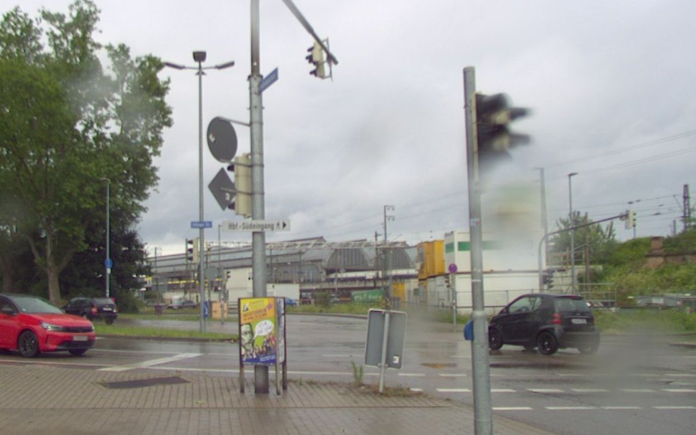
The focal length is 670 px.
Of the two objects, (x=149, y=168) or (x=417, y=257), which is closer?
(x=149, y=168)

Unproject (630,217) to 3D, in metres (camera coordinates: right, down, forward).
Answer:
(13.22, 0.11, 34.51)

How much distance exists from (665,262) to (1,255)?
51.7 metres

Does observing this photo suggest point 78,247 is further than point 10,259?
No

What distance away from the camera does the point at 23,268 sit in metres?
50.2

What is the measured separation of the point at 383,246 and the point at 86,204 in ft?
74.1

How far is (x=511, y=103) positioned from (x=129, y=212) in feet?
145

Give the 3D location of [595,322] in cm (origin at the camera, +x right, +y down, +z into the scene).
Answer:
(587, 251, 1718)

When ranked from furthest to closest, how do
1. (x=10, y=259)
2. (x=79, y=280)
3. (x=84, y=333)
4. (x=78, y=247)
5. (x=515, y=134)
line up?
(x=10, y=259) > (x=79, y=280) > (x=78, y=247) > (x=84, y=333) > (x=515, y=134)

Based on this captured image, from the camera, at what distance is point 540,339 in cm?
1781

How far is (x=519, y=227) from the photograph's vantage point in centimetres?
4726

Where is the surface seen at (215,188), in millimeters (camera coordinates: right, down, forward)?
(-1749, -377, 8750)

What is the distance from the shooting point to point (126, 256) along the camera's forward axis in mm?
48796

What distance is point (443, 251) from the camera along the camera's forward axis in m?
51.4

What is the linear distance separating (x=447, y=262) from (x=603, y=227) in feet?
113

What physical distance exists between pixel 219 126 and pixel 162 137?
41.6m

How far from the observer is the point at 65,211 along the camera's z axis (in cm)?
4319

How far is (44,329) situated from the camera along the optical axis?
13919 millimetres

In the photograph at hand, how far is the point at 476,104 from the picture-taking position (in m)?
6.63

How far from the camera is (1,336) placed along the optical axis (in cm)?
1429

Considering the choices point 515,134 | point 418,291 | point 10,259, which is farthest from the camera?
point 418,291

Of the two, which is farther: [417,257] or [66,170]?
[417,257]

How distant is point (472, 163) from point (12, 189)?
46536mm
